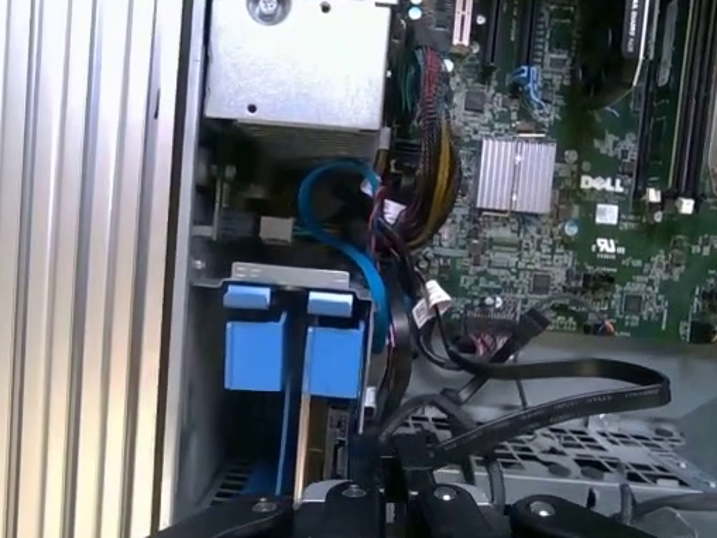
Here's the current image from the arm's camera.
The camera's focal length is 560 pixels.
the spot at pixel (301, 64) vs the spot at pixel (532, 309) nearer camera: The spot at pixel (301, 64).
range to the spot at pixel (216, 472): 28.1 cm.
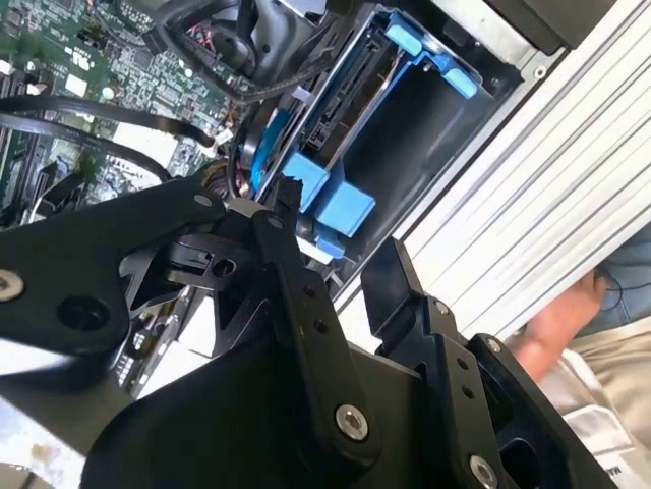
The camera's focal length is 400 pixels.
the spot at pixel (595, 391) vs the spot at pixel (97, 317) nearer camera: The spot at pixel (97, 317).
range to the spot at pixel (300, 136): 19.9 cm.
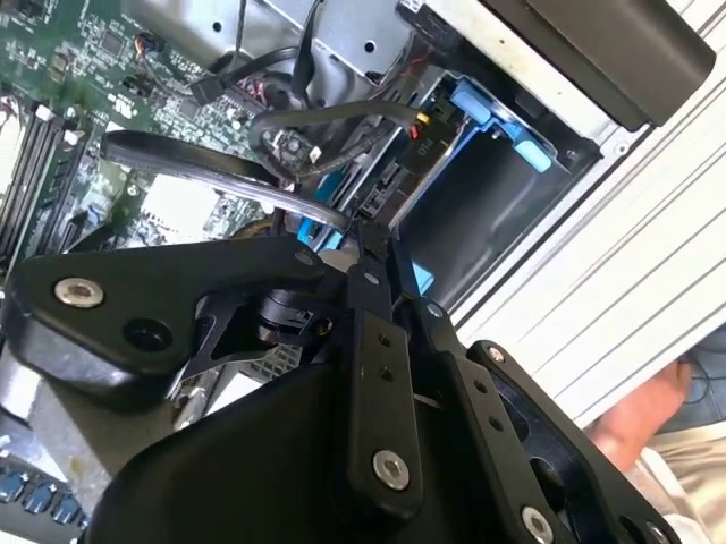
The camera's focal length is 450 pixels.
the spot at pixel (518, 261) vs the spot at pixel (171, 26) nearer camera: The spot at pixel (518, 261).
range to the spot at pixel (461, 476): 7.6 cm.
